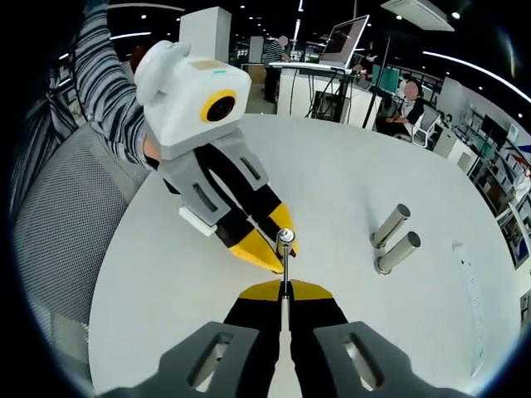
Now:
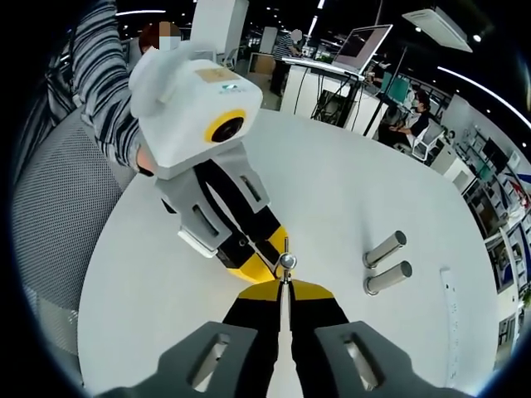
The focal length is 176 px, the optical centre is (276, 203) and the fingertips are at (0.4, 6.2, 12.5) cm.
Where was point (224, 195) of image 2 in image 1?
[224, 176]
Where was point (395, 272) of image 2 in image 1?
[404, 245]
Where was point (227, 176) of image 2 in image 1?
[227, 157]
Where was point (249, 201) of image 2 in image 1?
[248, 179]
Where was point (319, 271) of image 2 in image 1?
[326, 255]
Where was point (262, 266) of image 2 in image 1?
[263, 243]
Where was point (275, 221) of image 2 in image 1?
[276, 198]
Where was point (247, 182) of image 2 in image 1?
[246, 162]
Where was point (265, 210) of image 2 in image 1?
[265, 187]
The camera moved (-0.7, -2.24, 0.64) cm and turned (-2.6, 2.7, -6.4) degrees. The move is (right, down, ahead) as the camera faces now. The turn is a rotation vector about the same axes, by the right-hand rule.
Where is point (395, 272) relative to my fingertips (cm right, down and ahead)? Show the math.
Same point in image 1: (404, 245)
Lens distortion: too large to triangulate
Estimated depth ~ 13.9 cm
Right of the camera ~ 12.2 cm
Down from the camera ~ 7.1 cm
From the fingertips = (right, down, depth) - fingertips = (12.2, 7.1, 13.9) - (0.4, 6.2, 12.5) = (11.8, 0.9, 1.4) cm
Would closing now pinch that exact spot? no
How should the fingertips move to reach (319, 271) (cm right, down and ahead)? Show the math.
Same point in image 1: (326, 255)
Lens distortion: too large to triangulate
Estimated depth ~ 18.6 cm
Right of the camera ~ 5.0 cm
Down from the camera ~ 7.8 cm
From the fingertips = (right, down, depth) - fingertips = (5.0, 7.8, 18.6) - (0.4, 6.2, 12.5) = (4.6, 1.6, 6.1) cm
Would closing now pinch that exact spot? no
